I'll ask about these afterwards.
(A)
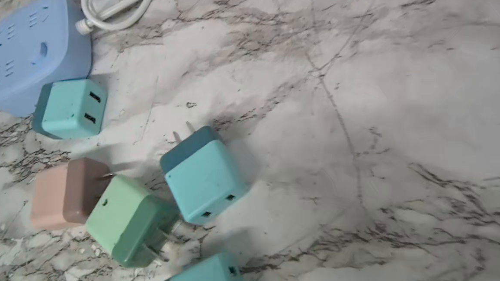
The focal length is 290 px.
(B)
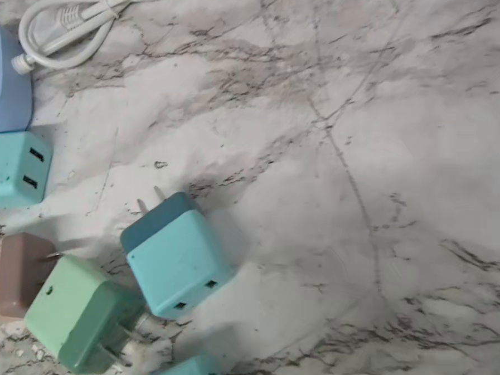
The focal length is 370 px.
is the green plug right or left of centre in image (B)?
left
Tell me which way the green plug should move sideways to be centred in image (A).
right
